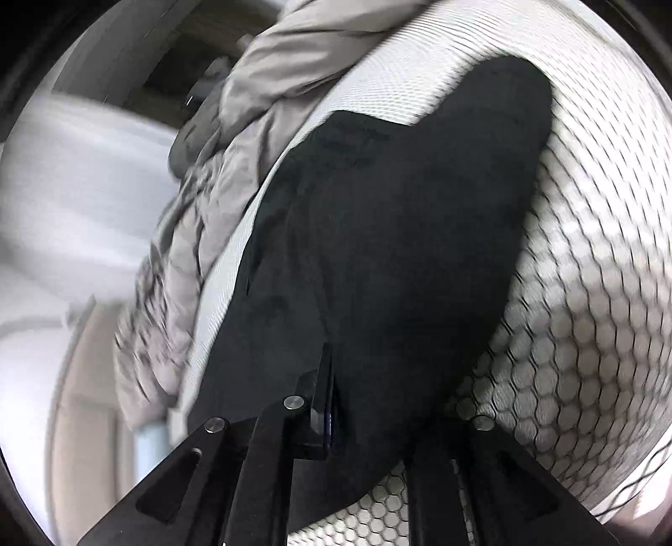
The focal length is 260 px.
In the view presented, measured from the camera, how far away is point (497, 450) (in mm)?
52

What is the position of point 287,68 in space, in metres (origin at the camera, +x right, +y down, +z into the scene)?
(-0.105, -0.402, 0.339)

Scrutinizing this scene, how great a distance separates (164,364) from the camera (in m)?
0.71

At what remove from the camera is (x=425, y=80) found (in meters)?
0.17

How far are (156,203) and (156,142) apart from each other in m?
0.45

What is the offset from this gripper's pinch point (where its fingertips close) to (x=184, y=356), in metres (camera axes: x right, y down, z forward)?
(-0.534, 0.198, 0.580)

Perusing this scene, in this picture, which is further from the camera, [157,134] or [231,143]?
[157,134]

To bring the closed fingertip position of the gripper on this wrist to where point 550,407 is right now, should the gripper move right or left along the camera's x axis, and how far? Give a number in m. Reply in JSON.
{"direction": "right", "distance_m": 0.063}

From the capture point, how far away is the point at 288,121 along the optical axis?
43.1 centimetres

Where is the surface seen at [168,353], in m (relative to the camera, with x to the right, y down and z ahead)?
(-0.607, 0.234, 0.712)

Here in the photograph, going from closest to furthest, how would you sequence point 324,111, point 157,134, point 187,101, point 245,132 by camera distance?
point 324,111
point 245,132
point 157,134
point 187,101

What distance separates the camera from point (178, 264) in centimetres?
66.0

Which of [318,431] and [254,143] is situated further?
[254,143]

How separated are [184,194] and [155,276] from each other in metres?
0.42

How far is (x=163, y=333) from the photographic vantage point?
0.75m

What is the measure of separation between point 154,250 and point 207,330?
443 millimetres

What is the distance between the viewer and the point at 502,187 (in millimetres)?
80

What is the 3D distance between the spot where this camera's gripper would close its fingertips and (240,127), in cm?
58.6

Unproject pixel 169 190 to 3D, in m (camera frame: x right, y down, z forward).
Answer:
(-1.250, -0.678, 1.428)

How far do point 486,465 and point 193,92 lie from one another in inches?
158.84

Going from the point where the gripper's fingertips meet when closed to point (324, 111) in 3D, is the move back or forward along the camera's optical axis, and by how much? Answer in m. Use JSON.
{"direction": "forward", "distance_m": 0.227}

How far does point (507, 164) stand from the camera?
7.9 centimetres

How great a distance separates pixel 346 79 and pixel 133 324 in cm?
116.2

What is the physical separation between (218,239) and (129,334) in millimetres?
742

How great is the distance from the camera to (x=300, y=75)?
351 millimetres

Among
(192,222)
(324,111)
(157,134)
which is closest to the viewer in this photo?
(324,111)

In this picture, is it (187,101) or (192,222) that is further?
(187,101)
